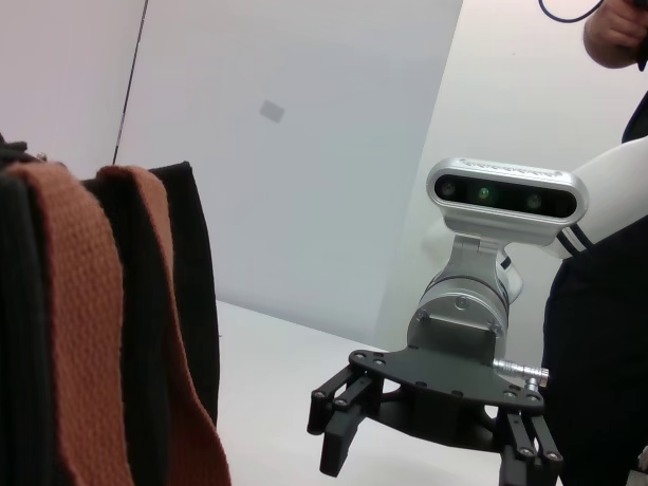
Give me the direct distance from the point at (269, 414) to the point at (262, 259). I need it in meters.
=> It comes to 0.336m.
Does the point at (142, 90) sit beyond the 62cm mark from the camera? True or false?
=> true
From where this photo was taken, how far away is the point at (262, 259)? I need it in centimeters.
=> Estimated at 86.8cm.
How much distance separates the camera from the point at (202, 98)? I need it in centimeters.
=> About 85.2cm.
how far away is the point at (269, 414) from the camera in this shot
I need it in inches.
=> Somewhere near 22.0in.
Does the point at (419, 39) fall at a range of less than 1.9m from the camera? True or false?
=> true
